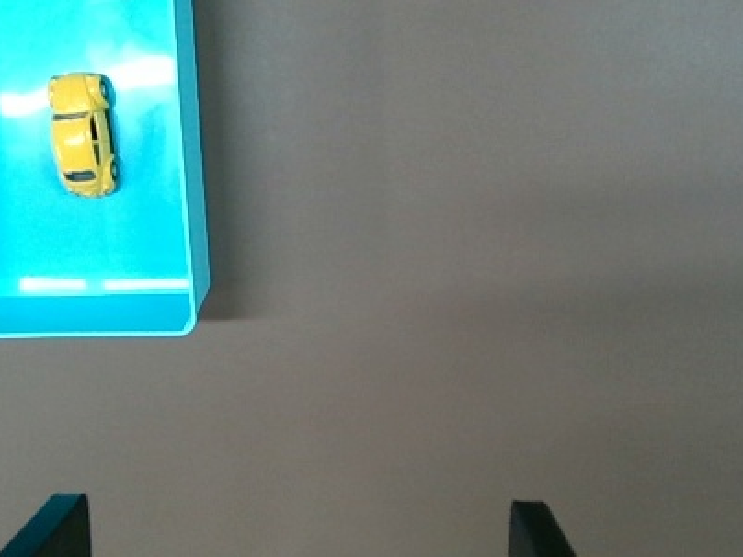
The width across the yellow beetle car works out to 1.8 inches.
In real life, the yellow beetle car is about 4.0 inches long.
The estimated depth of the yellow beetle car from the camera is 23.4 inches.
